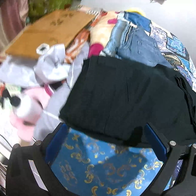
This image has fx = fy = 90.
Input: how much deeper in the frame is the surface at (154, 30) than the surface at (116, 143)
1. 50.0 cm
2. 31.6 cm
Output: 2
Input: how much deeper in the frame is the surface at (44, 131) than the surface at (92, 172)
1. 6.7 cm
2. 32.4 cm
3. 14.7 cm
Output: 1
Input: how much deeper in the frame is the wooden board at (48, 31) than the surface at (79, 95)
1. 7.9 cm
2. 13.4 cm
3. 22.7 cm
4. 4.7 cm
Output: 2
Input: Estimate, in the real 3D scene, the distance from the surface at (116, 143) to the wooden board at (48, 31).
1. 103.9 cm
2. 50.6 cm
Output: 2
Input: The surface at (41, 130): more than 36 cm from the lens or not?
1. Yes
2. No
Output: 2
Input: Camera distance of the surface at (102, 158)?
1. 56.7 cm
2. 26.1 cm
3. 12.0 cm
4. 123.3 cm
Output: 3
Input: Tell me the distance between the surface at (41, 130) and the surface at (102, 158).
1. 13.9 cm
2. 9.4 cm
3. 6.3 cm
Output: 1
